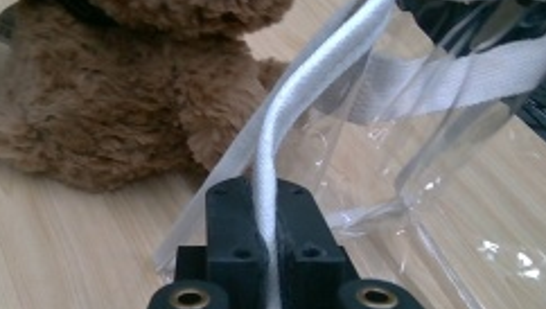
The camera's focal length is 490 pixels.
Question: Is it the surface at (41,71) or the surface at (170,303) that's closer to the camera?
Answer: The surface at (170,303).

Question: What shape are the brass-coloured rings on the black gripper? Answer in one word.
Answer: Round

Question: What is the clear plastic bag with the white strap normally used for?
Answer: Carrying things

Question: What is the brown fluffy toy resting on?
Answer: A light wood-grain surface

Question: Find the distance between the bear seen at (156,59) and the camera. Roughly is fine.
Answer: 245mm.

